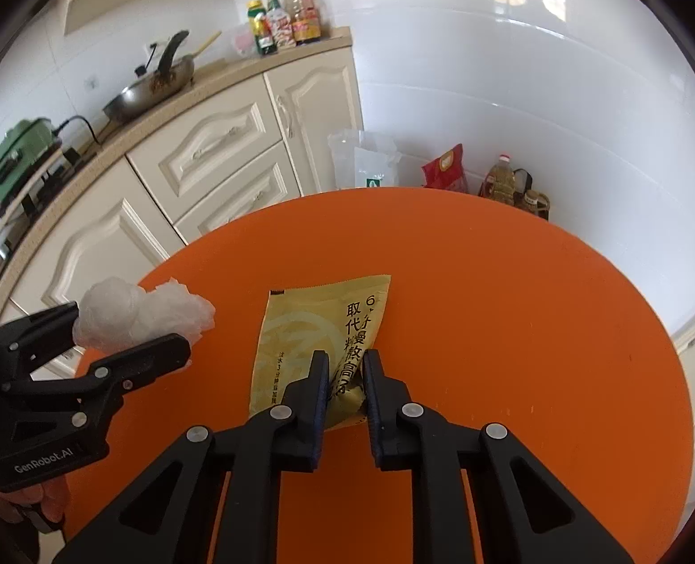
- Which is nearer in depth, the wok at pixel (148, 90) or the flat yellow packet at pixel (318, 333)?
- the flat yellow packet
- The spot at pixel (258, 397) — depth?
- approximately 0.130 meters
- Where along the depth axis is the spot at pixel (468, 258), counting from the camera?
- approximately 0.172 meters
- How far is the flat yellow packet at pixel (318, 333) to the wok at pixel (148, 90)?
- approximately 0.821 meters
- What depth would a depth sensor at the camera report for the spot at pixel (177, 222)?
- approximately 0.586 meters
- Ranking the spot at pixel (319, 509) and the spot at pixel (480, 266) by distance from the camera, which comes out farther?
- the spot at pixel (480, 266)
